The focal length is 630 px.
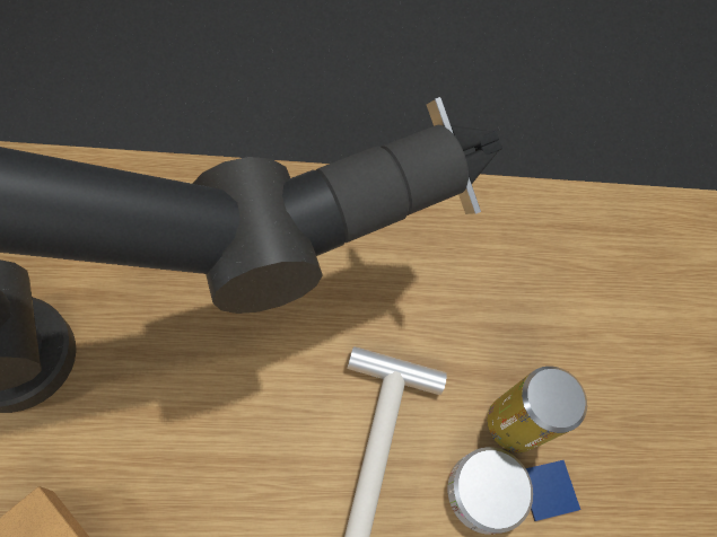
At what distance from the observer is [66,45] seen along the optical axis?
1.656 m

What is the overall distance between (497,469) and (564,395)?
114 mm

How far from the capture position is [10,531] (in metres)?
0.573

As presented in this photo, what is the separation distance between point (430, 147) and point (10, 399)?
1.584 feet

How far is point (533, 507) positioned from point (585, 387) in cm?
15.8

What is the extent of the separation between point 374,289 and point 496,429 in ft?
0.712

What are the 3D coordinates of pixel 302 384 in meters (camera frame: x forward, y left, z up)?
(0.708, 0.063, -0.130)

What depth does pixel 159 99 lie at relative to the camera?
1616mm

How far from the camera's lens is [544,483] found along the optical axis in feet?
2.253

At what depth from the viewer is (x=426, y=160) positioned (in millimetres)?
540

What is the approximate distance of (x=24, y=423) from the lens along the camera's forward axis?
0.656m

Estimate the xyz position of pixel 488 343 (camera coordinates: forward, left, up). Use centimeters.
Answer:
(75.5, -15.7, -9.0)

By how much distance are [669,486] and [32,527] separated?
66.2cm

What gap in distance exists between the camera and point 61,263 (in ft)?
2.418

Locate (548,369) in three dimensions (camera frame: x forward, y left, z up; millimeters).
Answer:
(618, -188, -100)

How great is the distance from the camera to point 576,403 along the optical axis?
0.606 metres

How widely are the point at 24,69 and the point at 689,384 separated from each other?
5.406ft

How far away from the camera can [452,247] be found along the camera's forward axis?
807mm
